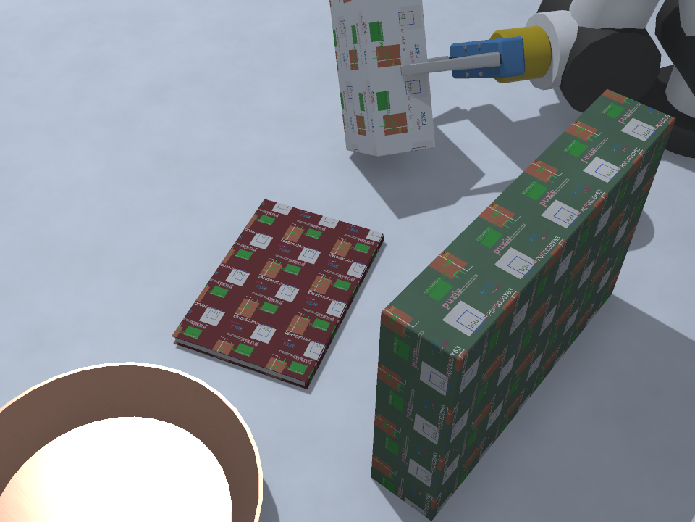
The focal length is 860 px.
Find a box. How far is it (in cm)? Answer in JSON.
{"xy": [508, 300], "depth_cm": 54.8}
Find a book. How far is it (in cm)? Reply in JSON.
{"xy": [281, 293], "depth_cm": 81.5}
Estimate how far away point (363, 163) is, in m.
0.96
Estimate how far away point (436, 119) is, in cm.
101.2
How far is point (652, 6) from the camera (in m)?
0.89
